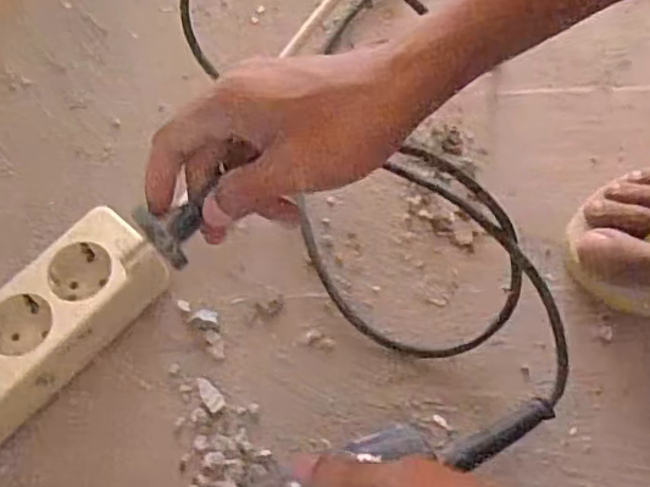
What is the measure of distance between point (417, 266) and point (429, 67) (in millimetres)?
185

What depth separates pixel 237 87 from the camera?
316 mm

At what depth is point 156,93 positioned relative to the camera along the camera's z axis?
529 mm

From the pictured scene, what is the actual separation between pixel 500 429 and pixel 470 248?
0.124m

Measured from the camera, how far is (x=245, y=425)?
1.412ft

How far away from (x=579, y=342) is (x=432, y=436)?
10.9 cm

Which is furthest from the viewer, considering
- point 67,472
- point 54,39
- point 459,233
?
point 54,39

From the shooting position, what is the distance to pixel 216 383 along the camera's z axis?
43.9 cm

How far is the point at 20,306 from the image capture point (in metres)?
0.421

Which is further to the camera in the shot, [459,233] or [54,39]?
[54,39]

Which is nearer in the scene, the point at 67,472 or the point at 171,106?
the point at 67,472

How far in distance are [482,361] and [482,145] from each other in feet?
0.503

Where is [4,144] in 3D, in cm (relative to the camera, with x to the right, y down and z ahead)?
(-22.7, -7.0, 50.3)

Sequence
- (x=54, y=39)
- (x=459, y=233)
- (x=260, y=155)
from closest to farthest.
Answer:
1. (x=260, y=155)
2. (x=459, y=233)
3. (x=54, y=39)

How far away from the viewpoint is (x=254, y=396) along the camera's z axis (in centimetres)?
43.9

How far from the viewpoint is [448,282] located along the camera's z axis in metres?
0.474

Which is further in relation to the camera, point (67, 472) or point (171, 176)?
point (67, 472)

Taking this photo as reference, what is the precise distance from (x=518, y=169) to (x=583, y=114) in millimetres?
67

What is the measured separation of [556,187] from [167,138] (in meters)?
0.290

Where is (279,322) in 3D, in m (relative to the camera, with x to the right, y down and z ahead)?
(-0.028, 0.050, 0.458)

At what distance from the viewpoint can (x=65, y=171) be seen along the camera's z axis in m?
0.502

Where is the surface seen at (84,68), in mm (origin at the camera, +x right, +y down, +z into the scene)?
(-178, -129, 531)

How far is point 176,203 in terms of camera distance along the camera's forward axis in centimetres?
36.0
